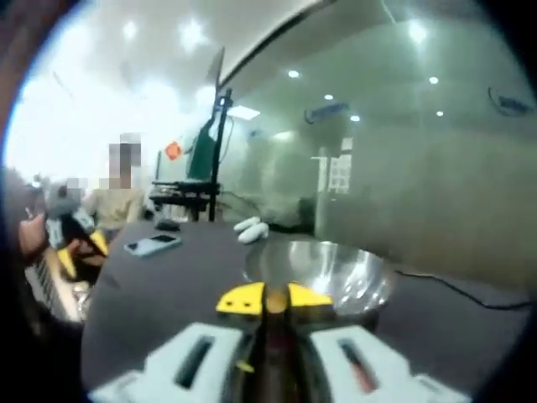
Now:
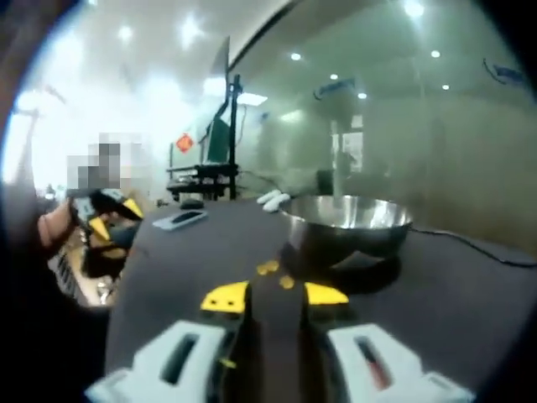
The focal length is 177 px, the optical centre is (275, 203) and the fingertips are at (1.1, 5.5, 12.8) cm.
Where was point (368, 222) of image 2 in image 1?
[345, 277]
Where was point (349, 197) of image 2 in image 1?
[328, 245]
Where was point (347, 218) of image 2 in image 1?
[323, 269]
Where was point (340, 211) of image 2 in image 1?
[315, 261]
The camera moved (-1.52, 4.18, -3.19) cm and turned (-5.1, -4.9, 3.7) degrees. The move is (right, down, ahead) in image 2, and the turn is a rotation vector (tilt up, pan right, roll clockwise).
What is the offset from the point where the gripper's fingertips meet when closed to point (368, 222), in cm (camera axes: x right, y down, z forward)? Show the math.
In image 1: (345, 277)
Lens distortion: too large to triangulate
Estimated depth ≈ 26.8 cm
Right of the camera ≈ 15.6 cm
Down from the camera ≈ 3.1 cm
Offset = (right, down, depth) - fingertips = (15.6, 3.1, 26.8) - (1.1, 5.5, 12.8) = (14.5, -2.4, 14.0) cm
Would the fingertips close on that exact spot? no
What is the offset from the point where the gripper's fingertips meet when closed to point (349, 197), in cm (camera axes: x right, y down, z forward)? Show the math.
In image 1: (328, 245)
Lens distortion: too large to triangulate
Estimated depth ≈ 31.4 cm
Right of the camera ≈ 13.9 cm
Down from the camera ≈ -1.2 cm
Offset = (right, down, depth) - fingertips = (13.9, -1.2, 31.4) - (1.1, 5.5, 12.8) = (12.8, -6.7, 18.6) cm
Would the fingertips close on that exact spot? no
